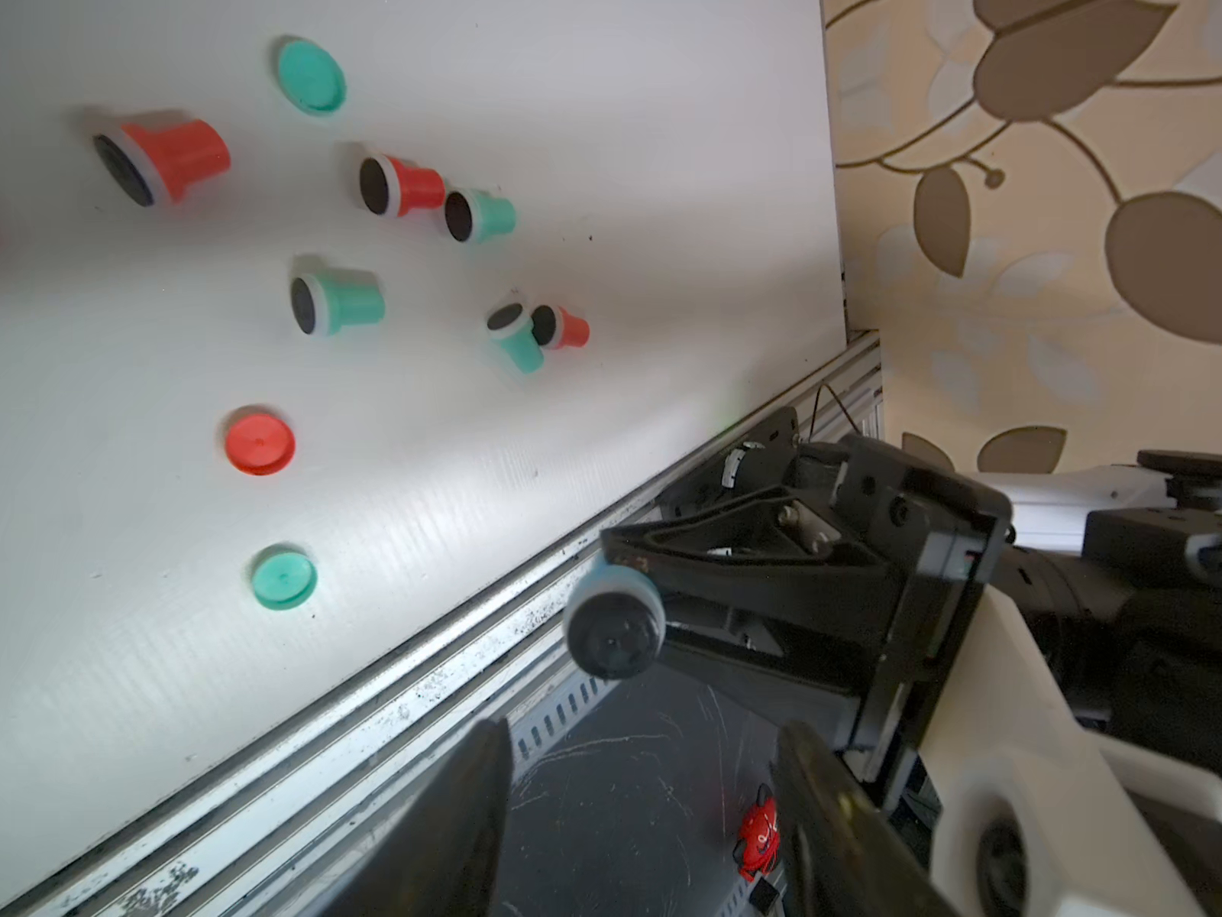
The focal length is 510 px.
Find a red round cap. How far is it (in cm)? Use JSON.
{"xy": [261, 441], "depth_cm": 23.7}
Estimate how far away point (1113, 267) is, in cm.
47.4
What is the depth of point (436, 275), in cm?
28.1
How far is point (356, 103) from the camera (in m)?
0.25
